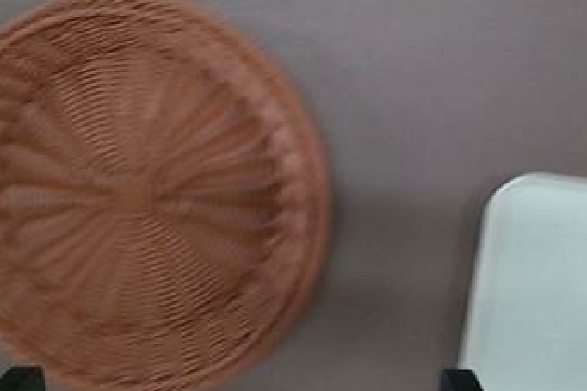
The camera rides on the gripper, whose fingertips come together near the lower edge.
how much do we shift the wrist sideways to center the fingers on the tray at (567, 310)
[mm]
218 mm to the right

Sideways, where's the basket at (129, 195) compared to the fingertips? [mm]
114 mm to the left

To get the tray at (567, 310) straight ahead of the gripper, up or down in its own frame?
down

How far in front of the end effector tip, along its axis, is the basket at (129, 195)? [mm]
348 mm

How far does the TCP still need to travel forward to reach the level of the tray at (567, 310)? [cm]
32.4 cm

